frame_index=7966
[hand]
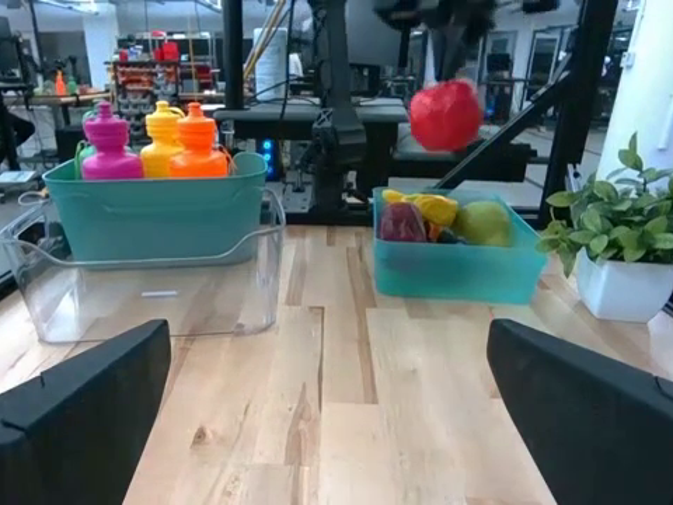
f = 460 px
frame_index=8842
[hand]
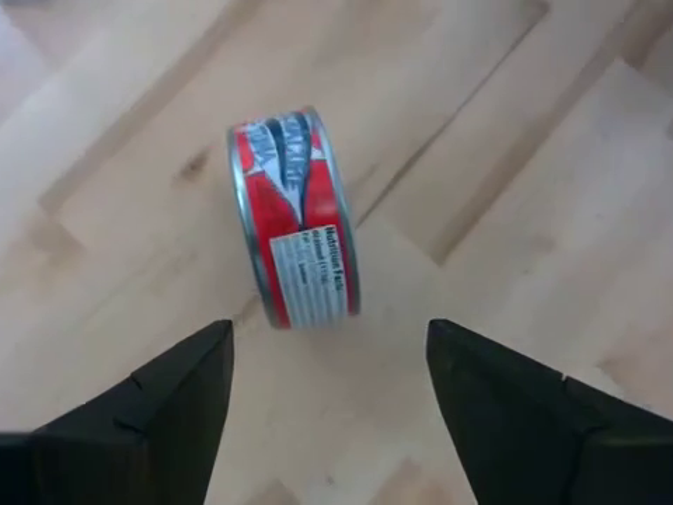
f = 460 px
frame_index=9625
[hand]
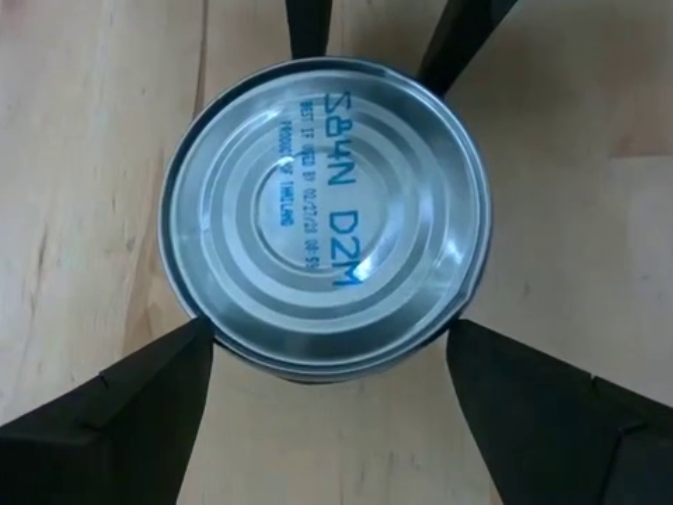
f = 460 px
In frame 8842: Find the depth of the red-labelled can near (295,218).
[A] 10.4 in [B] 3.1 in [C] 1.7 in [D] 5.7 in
D
